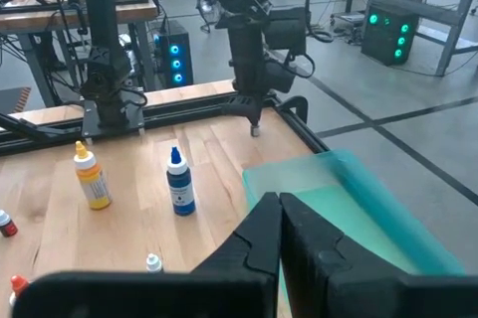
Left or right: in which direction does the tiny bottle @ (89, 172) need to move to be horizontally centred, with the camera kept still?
right
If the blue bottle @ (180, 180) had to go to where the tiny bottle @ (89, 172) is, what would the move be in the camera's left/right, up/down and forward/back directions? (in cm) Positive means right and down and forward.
-13.7, -1.1, 0.8
